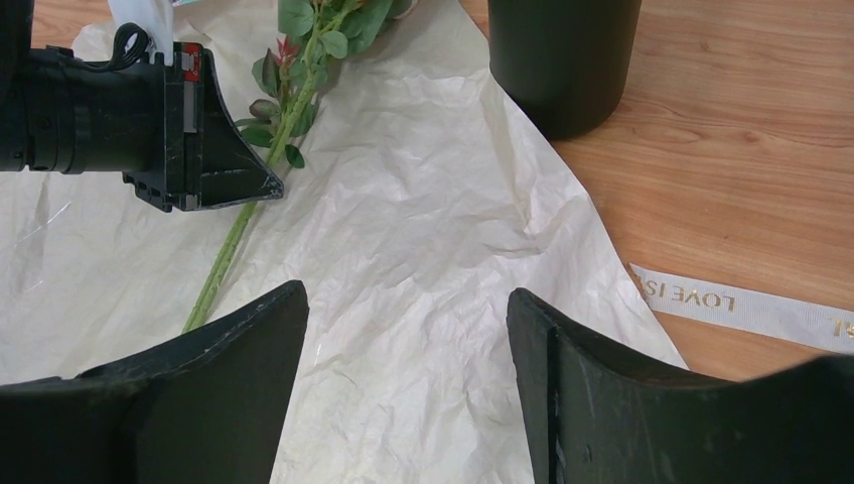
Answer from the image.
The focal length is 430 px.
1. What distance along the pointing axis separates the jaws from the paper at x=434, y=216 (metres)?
0.137 metres
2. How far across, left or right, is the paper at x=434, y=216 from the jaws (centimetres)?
right 1.4 centimetres
